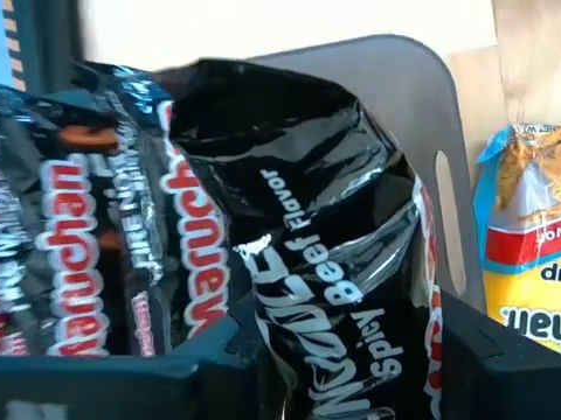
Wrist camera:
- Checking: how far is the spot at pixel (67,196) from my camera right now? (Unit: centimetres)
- 12.6 centimetres
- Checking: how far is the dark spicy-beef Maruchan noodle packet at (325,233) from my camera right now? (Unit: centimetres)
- 5.9 centimetres
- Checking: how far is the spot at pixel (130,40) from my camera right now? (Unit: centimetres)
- 23.4 centimetres
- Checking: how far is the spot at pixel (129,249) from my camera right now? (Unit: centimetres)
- 12.9 centimetres
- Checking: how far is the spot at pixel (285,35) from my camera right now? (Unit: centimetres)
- 21.8 centimetres
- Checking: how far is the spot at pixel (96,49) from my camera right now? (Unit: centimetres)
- 23.7 centimetres
